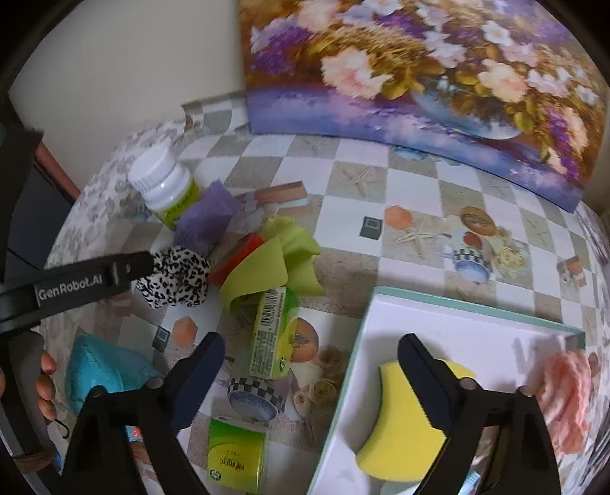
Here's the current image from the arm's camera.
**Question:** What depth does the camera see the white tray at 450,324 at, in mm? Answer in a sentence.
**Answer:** From the lens, the white tray at 450,324 is about 176 millimeters away.

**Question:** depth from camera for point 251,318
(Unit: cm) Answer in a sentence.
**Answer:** Along the camera's viewing axis, point 251,318 is 20.2 centimeters out.

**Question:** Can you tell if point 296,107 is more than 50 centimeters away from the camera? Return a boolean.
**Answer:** false

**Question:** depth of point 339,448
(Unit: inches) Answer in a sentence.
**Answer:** Point 339,448 appears at a camera distance of 5.8 inches.

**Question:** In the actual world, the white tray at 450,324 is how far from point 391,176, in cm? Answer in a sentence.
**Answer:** A straight line from the white tray at 450,324 to point 391,176 would be 17.7 centimeters long.

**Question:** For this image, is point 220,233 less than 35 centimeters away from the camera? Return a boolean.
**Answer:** true

